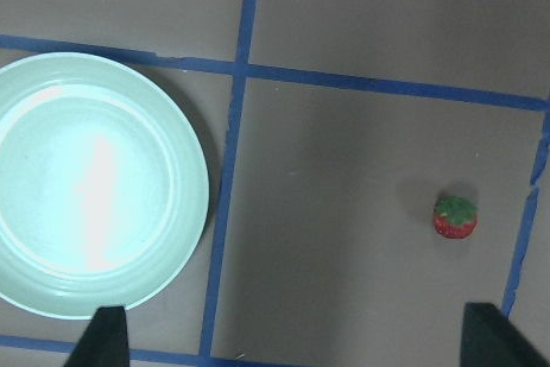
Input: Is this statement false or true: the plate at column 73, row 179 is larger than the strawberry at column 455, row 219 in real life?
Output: true
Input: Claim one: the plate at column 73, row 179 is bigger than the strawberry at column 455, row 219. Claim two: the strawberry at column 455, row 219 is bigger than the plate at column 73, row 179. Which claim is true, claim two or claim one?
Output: claim one
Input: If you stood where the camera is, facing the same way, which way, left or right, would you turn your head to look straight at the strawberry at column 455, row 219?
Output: right
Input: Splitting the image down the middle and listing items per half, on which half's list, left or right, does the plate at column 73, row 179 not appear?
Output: right
